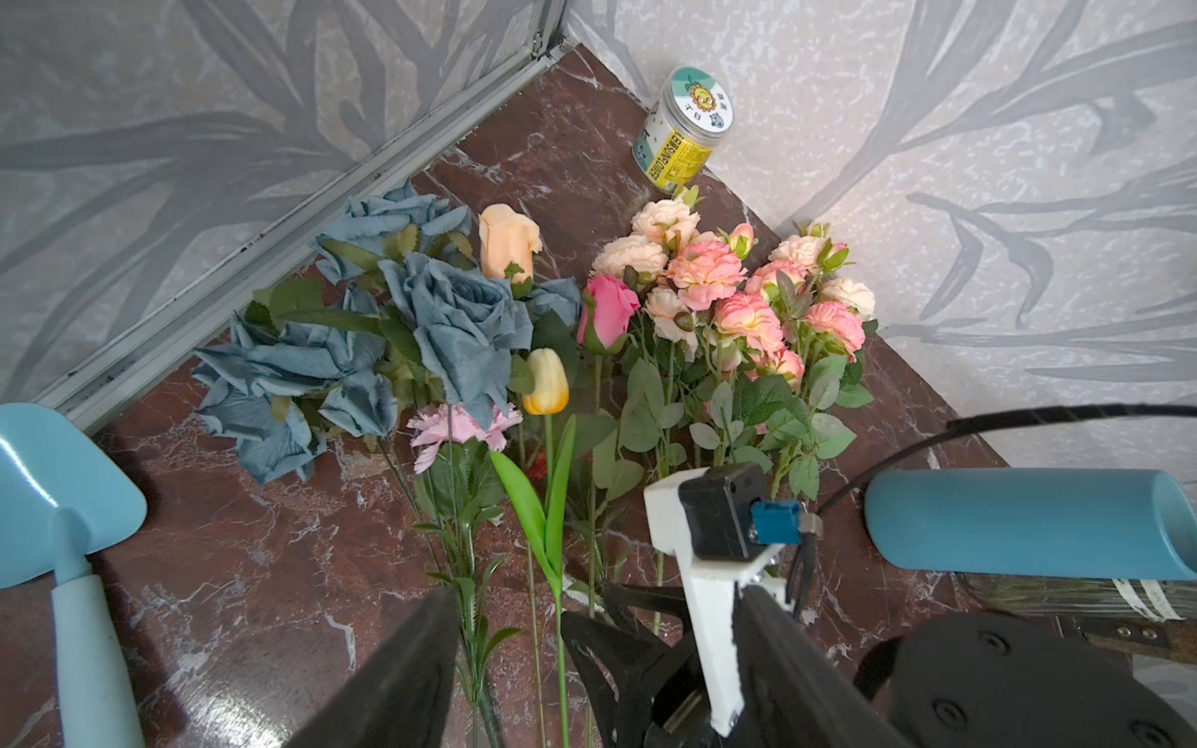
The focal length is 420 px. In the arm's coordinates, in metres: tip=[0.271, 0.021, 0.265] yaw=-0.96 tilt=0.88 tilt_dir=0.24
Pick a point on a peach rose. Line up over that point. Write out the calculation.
Peach rose: at (704, 271)
Going straight down, the gripper lands at: (471, 556)
Error right in the image: about 0.172 m
Error up in the image: about 0.211 m
Image right, in the arm's axes = (cos(yaw), sin(yaw)) = (cos(-0.96), sin(-0.96)) = (0.574, -0.819)
Image up, in the arm's axes = (-sin(yaw), cos(yaw)) = (0.819, 0.574)
Move = error right * image right + error up * image up = 0.172 * (0.574, -0.819) + 0.211 * (0.819, 0.574) = (0.272, -0.020) m
New position = tip + move = (0.271, 0.021) + (0.272, -0.020) = (0.543, 0.001) m
Distance to move = sqrt(0.272^2 + (-0.020)^2) = 0.273 m
Lined up to begin with (within 0.02 m)? 0.273 >= 0.02, so no
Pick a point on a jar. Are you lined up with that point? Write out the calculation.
Jar: at (687, 123)
Going straight down, the gripper lands at: (471, 556)
Error right in the image: about 0.175 m
Error up in the image: about 0.378 m
Image right, in the arm's axes = (cos(yaw), sin(yaw)) = (cos(-0.96), sin(-0.96)) = (0.574, -0.819)
Image up, in the arm's axes = (-sin(yaw), cos(yaw)) = (0.819, 0.574)
Move = error right * image right + error up * image up = 0.175 * (0.574, -0.819) + 0.378 * (0.819, 0.574) = (0.410, 0.074) m
New position = tip + move = (0.271, 0.021) + (0.410, 0.074) = (0.681, 0.095) m
Distance to move = sqrt(0.410^2 + 0.074^2) = 0.417 m
Lined up (within 0.02 m)? 0.417 >= 0.02, so no
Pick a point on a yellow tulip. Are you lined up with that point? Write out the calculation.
Yellow tulip: at (546, 401)
Going straight down, the gripper lands at: (471, 556)
Error right in the image: about 0.039 m
Error up in the image: about 0.095 m
Image right, in the arm's axes = (cos(yaw), sin(yaw)) = (cos(-0.96), sin(-0.96)) = (0.574, -0.819)
Image up, in the arm's axes = (-sin(yaw), cos(yaw)) = (0.819, 0.574)
Move = error right * image right + error up * image up = 0.039 * (0.574, -0.819) + 0.095 * (0.819, 0.574) = (0.100, 0.023) m
New position = tip + move = (0.271, 0.021) + (0.100, 0.023) = (0.371, 0.044) m
Distance to move = sqrt(0.100^2 + 0.023^2) = 0.103 m
Lined up (within 0.02 m)? 0.103 >= 0.02, so no
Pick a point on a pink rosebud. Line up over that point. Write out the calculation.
Pink rosebud: at (829, 318)
Going straight down, the gripper lands at: (471, 556)
Error right in the image: about 0.339 m
Error up in the image: about 0.206 m
Image right, in the arm's axes = (cos(yaw), sin(yaw)) = (cos(-0.96), sin(-0.96)) = (0.574, -0.819)
Image up, in the arm's axes = (-sin(yaw), cos(yaw)) = (0.819, 0.574)
Move = error right * image right + error up * image up = 0.339 * (0.574, -0.819) + 0.206 * (0.819, 0.574) = (0.363, -0.159) m
New position = tip + move = (0.271, 0.021) + (0.363, -0.159) = (0.634, -0.138) m
Distance to move = sqrt(0.363^2 + (-0.159)^2) = 0.396 m
Lined up to begin with (within 0.02 m)? 0.396 >= 0.02, so no
